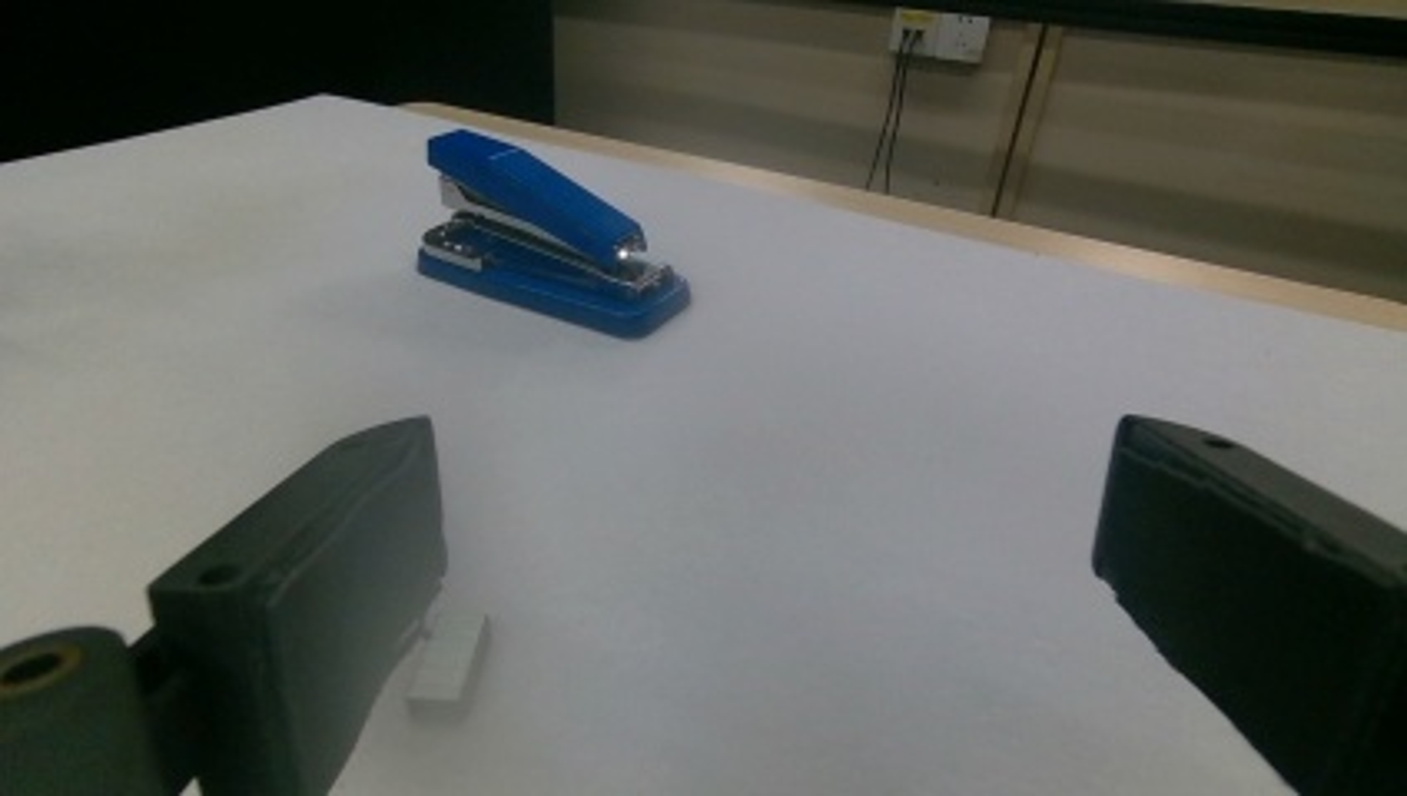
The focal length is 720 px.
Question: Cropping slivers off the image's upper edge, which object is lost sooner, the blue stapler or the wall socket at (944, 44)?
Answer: the wall socket

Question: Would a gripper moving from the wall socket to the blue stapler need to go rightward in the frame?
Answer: no

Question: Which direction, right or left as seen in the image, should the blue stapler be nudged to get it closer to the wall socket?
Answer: right

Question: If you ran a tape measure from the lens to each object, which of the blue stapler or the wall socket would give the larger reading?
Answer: the wall socket

